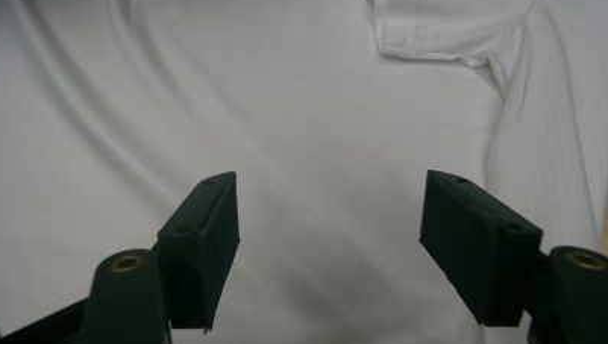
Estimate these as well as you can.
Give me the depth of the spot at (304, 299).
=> Around 12.7 centimetres.
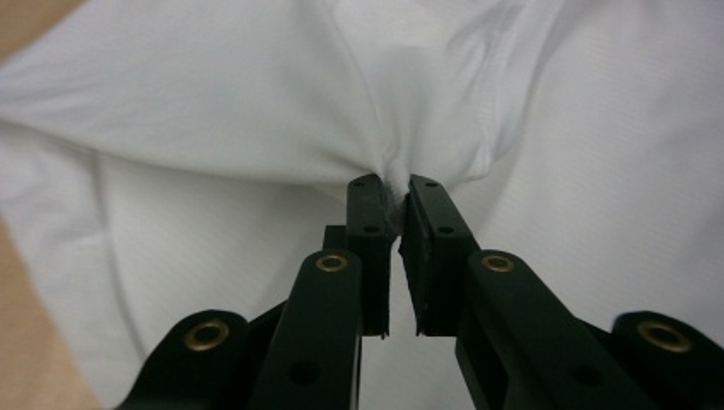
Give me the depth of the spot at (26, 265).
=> Around 15.5 centimetres.
